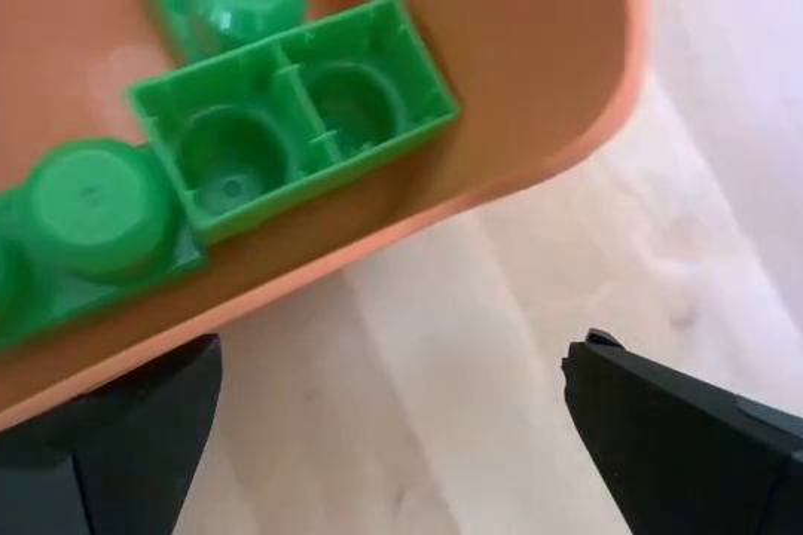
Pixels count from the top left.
what's the forward distance to the orange tray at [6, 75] from the fingertips along the gripper's pointing direction
about 3.9 cm
sideways and vertical correction to aim the gripper at the orange tray?
left 9.8 cm, up 5.9 cm
To grab the green block at [295, 112], do I steer left or right?
left
From the fingertips, how far forward (along the gripper axis) is the green block at [295, 112]?
about 1.0 cm
